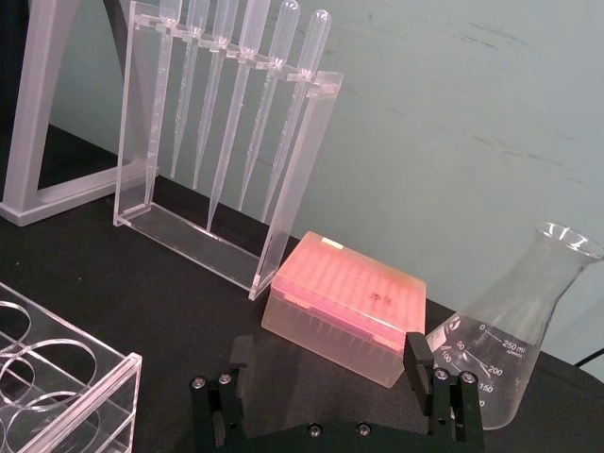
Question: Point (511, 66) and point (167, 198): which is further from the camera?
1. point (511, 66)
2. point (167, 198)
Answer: 1

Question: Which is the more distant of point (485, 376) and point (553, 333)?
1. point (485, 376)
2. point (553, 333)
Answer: 2

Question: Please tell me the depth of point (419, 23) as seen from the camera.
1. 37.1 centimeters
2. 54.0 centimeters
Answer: 2

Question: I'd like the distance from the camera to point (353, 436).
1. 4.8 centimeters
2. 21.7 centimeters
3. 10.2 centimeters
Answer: 3

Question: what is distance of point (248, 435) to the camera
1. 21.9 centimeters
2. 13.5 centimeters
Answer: 1

